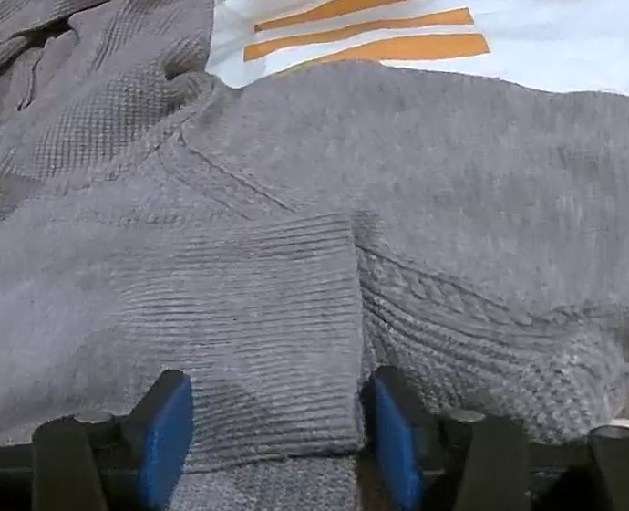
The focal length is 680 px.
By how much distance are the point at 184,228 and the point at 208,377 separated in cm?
6.3

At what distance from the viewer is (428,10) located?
0.902ft

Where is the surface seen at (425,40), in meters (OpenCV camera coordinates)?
(0.044, -0.083, 0.253)

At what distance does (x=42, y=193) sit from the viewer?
0.23 meters

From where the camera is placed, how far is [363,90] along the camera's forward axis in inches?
8.70

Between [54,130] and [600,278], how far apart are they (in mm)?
201

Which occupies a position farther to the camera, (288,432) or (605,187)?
(605,187)

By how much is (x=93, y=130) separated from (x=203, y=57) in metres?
0.05

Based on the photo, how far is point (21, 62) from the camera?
326 millimetres

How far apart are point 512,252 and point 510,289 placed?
0.052ft

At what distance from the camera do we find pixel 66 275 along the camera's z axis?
0.611 feet

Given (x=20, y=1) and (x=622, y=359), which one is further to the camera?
(x=20, y=1)

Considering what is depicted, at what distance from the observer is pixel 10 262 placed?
199mm

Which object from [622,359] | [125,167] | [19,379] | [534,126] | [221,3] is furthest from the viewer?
[221,3]

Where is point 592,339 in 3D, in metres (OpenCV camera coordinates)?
(0.051, 0.016, 0.117)

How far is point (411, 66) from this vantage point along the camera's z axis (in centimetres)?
23.9

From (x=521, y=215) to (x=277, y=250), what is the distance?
0.187 feet

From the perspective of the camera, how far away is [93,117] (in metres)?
0.24

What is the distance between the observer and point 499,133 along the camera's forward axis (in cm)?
18.4

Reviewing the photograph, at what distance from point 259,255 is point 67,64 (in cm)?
19.2

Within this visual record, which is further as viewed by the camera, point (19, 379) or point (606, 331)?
point (19, 379)

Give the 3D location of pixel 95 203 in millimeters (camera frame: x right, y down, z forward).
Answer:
(-70, -16, 211)

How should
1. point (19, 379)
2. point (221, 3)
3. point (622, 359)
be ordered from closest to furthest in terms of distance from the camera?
point (622, 359) < point (19, 379) < point (221, 3)
